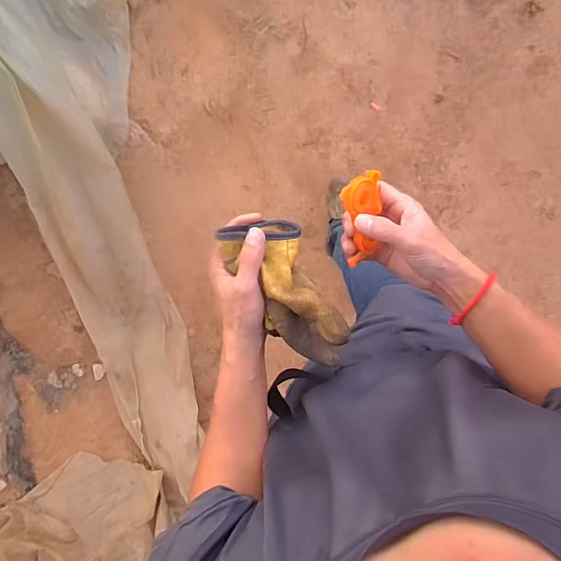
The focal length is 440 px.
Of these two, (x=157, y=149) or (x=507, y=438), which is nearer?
(x=507, y=438)

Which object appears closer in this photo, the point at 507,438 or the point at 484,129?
the point at 507,438

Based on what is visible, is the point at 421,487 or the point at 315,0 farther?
the point at 315,0

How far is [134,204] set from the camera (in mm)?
1428

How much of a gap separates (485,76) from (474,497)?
4.814 ft

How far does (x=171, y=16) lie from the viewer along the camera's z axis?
4.659ft

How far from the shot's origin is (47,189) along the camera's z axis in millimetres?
1240

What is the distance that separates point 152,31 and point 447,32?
0.939 m

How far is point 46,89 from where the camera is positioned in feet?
3.787

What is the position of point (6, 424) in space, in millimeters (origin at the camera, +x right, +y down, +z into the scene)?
(-915, 480, 1465)

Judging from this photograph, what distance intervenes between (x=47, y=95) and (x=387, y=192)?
109.4 centimetres

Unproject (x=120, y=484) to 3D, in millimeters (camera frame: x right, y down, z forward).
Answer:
(-526, 670, 1441)

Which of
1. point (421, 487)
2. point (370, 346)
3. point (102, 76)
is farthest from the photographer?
point (102, 76)

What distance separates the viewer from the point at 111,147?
4.540 feet

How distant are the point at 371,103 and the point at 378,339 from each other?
40.69 inches

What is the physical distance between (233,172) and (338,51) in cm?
50.0

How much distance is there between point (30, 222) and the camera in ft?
4.636

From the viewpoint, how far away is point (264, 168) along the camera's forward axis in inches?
56.46

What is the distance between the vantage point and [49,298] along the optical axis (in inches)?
57.00

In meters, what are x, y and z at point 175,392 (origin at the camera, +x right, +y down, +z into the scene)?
(-0.337, 0.360, 1.411)

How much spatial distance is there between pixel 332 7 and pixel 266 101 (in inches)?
14.09

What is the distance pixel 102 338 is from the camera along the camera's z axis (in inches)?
55.51

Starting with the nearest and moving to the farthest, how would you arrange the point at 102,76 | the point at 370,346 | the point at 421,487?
1. the point at 421,487
2. the point at 370,346
3. the point at 102,76
